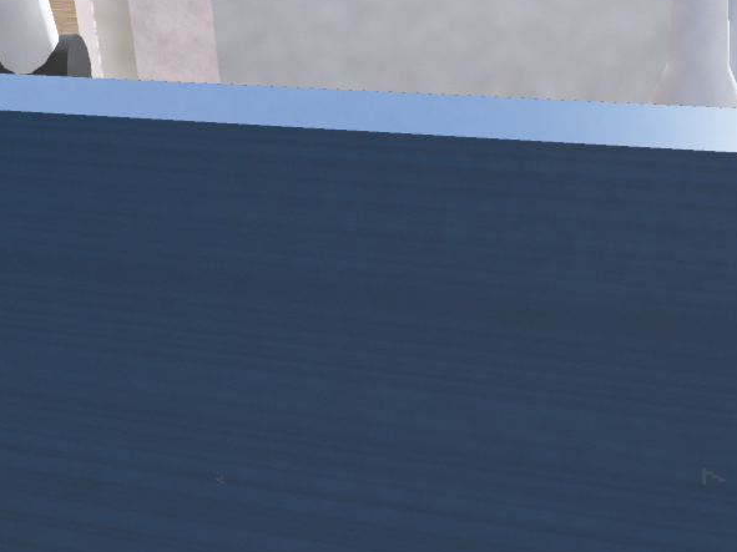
Please tell me the depth of the spot at pixel (486, 373) as seen from the camera. I need it in centimeters.
23.9
Please tell me the depth of the spot at pixel (582, 122) as seen from the camera. I need it in centimeters.
22.6
Please tell me the depth of the spot at pixel (473, 390) as seen from the camera. I need it in centimeters.
24.1
